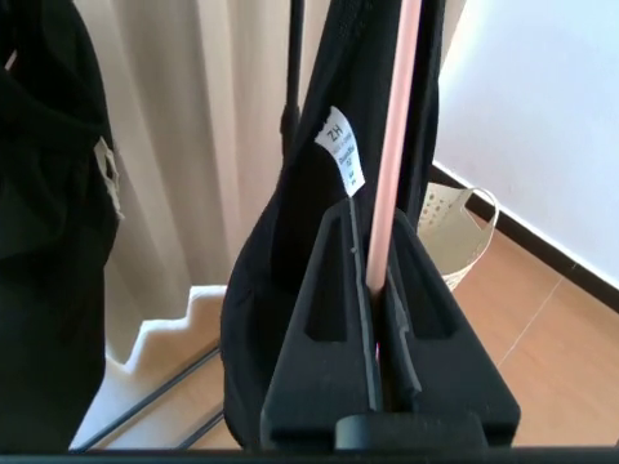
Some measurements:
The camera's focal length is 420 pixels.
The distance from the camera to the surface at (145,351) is 1.27 meters.
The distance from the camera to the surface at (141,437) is 1.11 meters.
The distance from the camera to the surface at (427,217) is 1.45 meters.
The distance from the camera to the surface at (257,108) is 1.04 meters.
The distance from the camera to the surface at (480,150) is 1.57 meters.
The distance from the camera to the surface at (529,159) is 1.44 meters.
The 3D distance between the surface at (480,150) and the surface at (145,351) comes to 1.34 meters.
